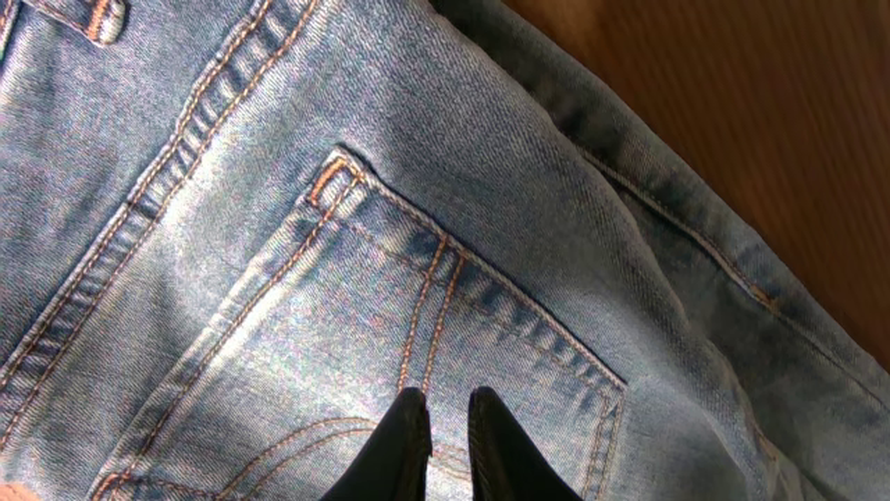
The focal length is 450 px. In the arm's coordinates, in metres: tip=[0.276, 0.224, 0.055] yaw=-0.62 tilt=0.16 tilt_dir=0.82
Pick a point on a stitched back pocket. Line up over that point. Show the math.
Stitched back pocket: at (366, 312)
Where the gripper would land: (443, 347)
Offset right in the image ≈ -0.020 m
Offset up in the image ≈ 0.011 m
Image right, in the arm's axes = (cos(yaw), sin(yaw)) = (cos(-0.62), sin(-0.62)) = (0.814, -0.581)
Image up, in the arm's axes = (-sin(yaw), cos(yaw)) = (0.581, 0.814)
Move = offset right * image right + offset up * image up = -0.020 * (0.814, -0.581) + 0.011 * (0.581, 0.814) = (-0.010, 0.021) m
Goal = tip + move = (0.276, 0.224) + (-0.010, 0.021) = (0.266, 0.245) m
Length of the move = sqrt((-0.010)^2 + 0.021^2) = 0.023 m
Already lined up (within 0.02 m)? 0.023 >= 0.02, so no
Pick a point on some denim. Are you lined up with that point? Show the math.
Denim: at (344, 206)
Where the gripper would land: (443, 347)
Offset right in the image ≈ -0.023 m
Offset up in the image ≈ 0.039 m
Image right, in the arm's axes = (cos(yaw), sin(yaw)) = (cos(-0.62), sin(-0.62)) = (0.814, -0.581)
Image up, in the arm's axes = (-sin(yaw), cos(yaw)) = (0.581, 0.814)
Move = offset right * image right + offset up * image up = -0.023 * (0.814, -0.581) + 0.039 * (0.581, 0.814) = (0.004, 0.045) m
Goal = tip + move = (0.276, 0.224) + (0.004, 0.045) = (0.280, 0.269) m
Length of the move = sqrt(0.004^2 + 0.045^2) = 0.045 m
Lined up (within 0.02 m)? 0.045 >= 0.02, so no
